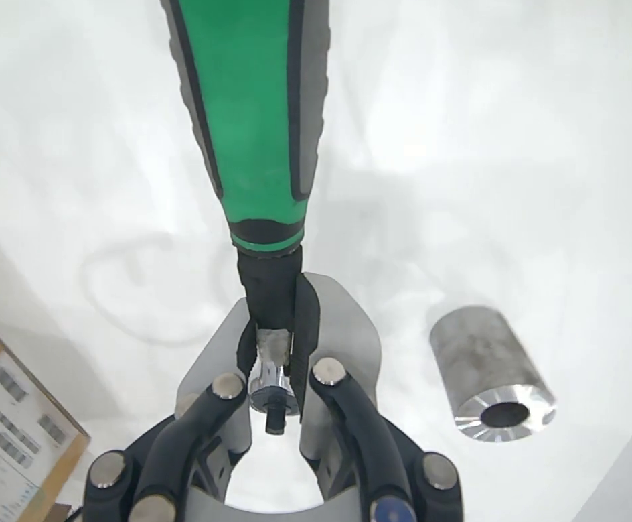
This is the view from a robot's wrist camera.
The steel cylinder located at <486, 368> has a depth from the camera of thirteen centimetres.
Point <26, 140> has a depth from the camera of fourteen centimetres.
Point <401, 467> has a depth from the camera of six centimetres.
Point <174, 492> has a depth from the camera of six centimetres.
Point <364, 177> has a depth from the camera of fourteen centimetres.
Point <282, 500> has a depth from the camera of twenty-nine centimetres.
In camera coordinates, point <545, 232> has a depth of fourteen centimetres.
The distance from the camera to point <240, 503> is thirty centimetres.
